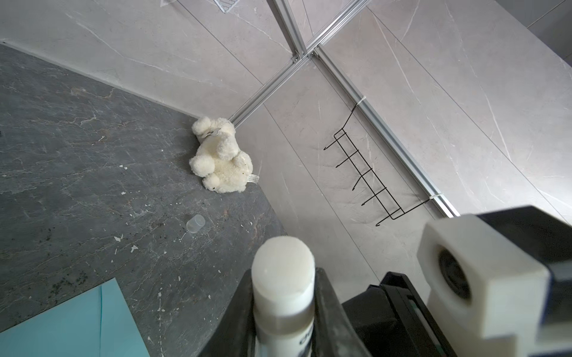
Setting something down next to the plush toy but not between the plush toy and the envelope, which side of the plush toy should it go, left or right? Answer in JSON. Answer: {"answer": "right"}
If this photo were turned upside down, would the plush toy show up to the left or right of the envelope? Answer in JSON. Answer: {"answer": "left"}
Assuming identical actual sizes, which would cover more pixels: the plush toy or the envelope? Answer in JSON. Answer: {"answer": "the envelope"}
